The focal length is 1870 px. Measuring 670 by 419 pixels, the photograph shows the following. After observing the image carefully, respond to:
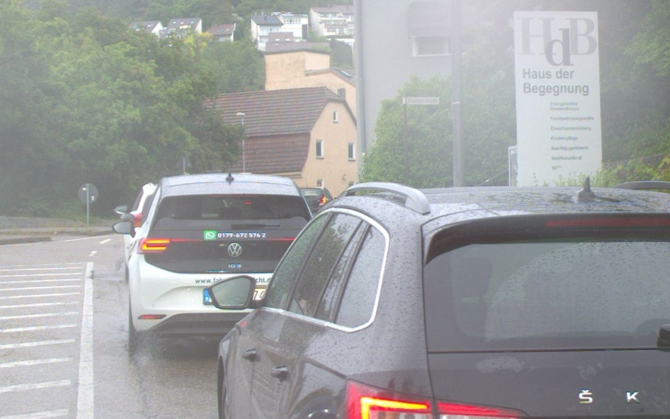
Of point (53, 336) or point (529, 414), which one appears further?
point (53, 336)

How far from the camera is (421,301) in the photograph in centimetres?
458

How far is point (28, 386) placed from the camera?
541 inches

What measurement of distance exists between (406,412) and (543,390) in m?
0.35

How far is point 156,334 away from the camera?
1508 cm

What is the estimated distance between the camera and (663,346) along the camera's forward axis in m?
4.47

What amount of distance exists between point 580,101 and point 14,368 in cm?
1465

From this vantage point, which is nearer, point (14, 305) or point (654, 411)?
point (654, 411)

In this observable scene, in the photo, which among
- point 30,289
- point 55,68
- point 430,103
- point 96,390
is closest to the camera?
point 96,390

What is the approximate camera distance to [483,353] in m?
4.57

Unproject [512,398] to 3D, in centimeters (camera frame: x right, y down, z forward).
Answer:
(42, 45, 445)

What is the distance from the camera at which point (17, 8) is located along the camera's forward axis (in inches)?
2540

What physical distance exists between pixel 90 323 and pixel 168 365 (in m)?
4.53

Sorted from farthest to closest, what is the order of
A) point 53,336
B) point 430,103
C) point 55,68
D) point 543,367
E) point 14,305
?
point 55,68
point 430,103
point 14,305
point 53,336
point 543,367

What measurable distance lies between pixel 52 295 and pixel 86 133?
48.0 meters

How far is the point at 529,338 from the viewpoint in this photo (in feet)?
14.5

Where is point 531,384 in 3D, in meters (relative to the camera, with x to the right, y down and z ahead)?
(0.49, 0.43, 4.64)

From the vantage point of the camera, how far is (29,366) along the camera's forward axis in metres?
15.1

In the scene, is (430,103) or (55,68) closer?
(430,103)

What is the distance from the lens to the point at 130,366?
49.0 ft

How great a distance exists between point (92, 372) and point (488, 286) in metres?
10.2

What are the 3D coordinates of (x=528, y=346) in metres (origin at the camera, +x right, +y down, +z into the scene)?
(0.46, 0.33, 4.48)

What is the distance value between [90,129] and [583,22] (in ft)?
150
